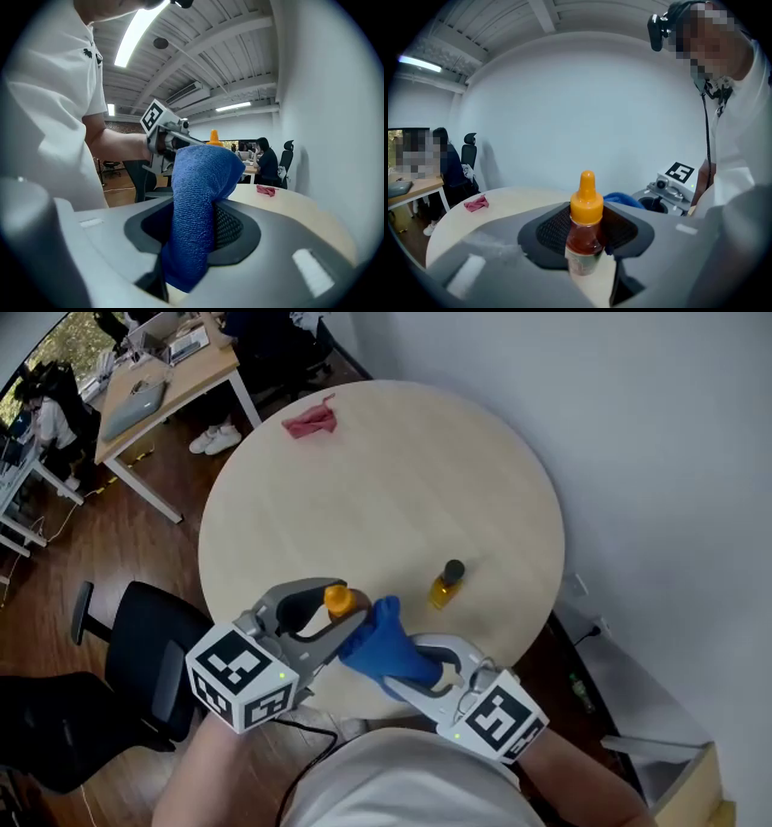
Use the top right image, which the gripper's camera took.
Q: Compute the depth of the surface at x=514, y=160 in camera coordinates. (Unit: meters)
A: 0.924 meters
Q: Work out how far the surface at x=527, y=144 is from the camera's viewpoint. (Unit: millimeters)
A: 886 millimeters
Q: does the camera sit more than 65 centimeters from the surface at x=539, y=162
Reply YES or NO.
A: YES
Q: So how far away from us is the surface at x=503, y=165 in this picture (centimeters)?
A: 95.6 centimeters
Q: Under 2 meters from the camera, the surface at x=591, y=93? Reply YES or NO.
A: YES
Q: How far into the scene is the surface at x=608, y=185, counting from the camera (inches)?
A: 32.9 inches
